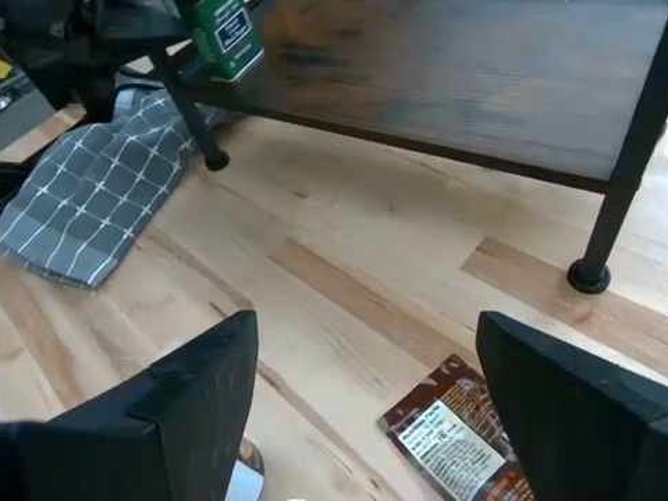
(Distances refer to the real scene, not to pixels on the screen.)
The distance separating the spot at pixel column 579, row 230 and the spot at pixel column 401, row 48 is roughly 0.221 meters.
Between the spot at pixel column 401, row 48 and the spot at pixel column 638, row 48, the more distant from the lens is the spot at pixel column 401, row 48.
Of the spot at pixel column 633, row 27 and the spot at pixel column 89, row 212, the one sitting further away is the spot at pixel column 89, row 212.
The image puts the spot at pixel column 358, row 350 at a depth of 0.368 meters.
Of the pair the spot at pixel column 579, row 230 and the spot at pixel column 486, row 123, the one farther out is the spot at pixel column 579, row 230.
